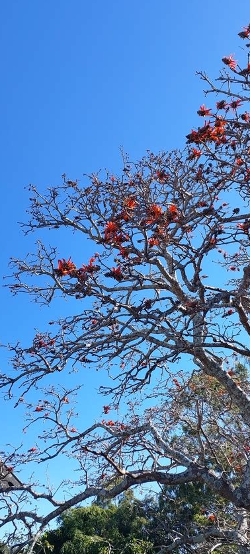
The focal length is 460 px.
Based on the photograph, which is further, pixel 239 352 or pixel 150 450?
pixel 150 450

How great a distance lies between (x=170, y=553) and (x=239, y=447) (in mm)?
1626

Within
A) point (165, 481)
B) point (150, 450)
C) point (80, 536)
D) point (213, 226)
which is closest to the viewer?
point (213, 226)

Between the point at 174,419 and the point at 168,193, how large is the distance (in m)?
2.64

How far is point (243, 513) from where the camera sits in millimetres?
4698

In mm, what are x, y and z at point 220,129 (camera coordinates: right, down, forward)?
(721, -1116, 3502)

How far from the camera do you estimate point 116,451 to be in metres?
3.98

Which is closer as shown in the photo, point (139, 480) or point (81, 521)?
point (139, 480)

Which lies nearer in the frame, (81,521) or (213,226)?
(213,226)

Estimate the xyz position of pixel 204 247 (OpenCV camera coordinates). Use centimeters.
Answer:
(55, -20, 317)

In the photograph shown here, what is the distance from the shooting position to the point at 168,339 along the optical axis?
4.02 metres

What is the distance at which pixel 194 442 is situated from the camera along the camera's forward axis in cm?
609

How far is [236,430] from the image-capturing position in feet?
19.3

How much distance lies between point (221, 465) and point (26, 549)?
6.98 feet

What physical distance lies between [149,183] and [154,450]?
263 cm

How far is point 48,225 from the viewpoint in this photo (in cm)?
485

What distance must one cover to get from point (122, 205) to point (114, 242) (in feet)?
1.71

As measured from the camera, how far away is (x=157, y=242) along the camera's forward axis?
378cm

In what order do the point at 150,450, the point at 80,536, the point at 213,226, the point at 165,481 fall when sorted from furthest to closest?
the point at 80,536 > the point at 150,450 > the point at 165,481 > the point at 213,226

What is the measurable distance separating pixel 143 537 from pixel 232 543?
6.76m

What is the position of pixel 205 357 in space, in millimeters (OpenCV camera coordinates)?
(690, 694, 3913)

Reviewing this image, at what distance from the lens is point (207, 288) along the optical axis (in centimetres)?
345

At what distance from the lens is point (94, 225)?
15.1 feet
